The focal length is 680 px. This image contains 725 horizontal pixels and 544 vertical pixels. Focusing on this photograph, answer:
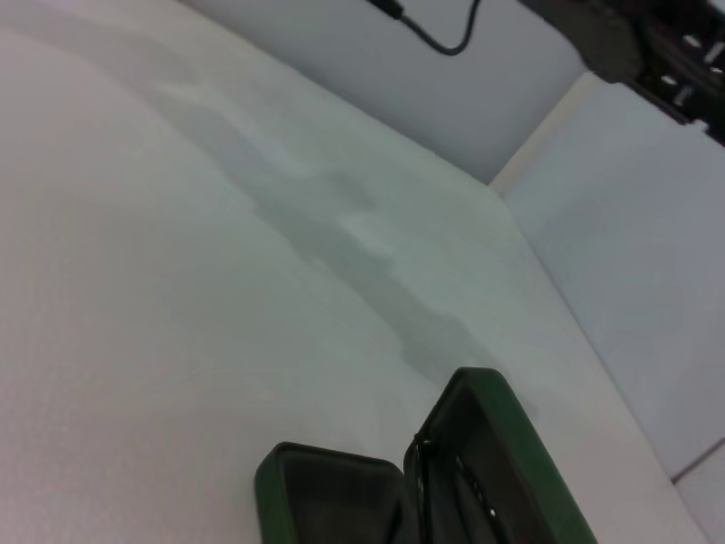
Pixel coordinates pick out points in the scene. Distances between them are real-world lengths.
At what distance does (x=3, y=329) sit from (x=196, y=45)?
337 millimetres

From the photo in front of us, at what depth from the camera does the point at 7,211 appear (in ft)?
0.86

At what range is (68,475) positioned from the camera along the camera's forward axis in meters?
0.20

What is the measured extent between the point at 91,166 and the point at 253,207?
91 millimetres

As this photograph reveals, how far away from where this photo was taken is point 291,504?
236mm

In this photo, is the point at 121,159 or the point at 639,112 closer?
the point at 121,159

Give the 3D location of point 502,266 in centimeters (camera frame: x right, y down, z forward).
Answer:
(11.0, -0.6, 57.1)

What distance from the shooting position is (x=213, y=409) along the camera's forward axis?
25.4 centimetres

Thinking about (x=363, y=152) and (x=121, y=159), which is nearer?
(x=121, y=159)

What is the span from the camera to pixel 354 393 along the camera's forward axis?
1.033ft

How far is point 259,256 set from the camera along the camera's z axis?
0.35m

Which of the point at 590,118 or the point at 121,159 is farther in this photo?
the point at 590,118

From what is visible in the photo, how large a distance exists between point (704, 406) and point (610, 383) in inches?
2.99

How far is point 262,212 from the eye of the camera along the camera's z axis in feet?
1.26

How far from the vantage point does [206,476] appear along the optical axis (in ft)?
0.76

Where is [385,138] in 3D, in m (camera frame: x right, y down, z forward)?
(0.014, -0.124, 0.629)

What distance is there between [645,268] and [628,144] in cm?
12.3
